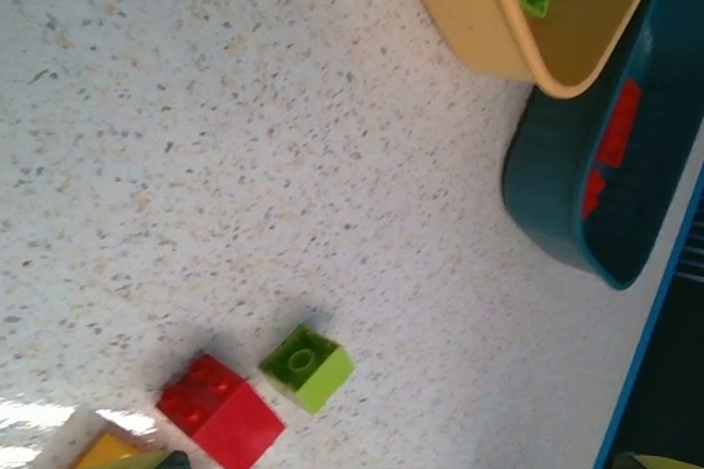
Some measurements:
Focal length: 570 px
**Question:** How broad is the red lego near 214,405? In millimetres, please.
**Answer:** 30 mm

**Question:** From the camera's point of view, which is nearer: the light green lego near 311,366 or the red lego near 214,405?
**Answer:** The red lego

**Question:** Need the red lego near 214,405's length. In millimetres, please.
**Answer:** 48 mm

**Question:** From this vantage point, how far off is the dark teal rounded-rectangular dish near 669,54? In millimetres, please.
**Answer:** 482 mm

